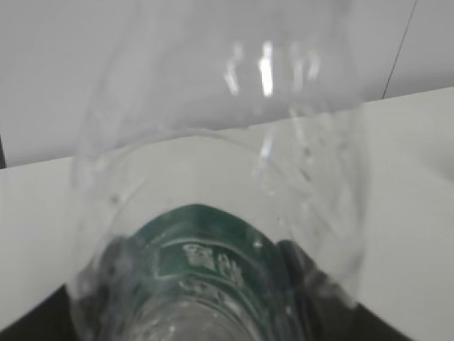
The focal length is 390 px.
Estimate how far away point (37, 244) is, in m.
0.206
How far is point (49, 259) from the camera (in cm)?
19.9
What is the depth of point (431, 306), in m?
0.193
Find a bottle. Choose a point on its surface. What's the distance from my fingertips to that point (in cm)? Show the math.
Where the fingertips would meet: pixel (205, 269), depth ≈ 12.0 cm
Bottle: pixel (218, 179), depth ≈ 27.5 cm
Forward = object depth - fingertip depth = 27.5 - 12.0 = 15.5 cm
Right of the fingertips ≈ 1.3 cm
Down from the fingertips ≈ -1.6 cm
Straight-line distance = sqrt(forward^2 + right^2 + down^2) = sqrt(15.5^2 + 1.3^2 + (-1.6)^2) = 15.6 cm
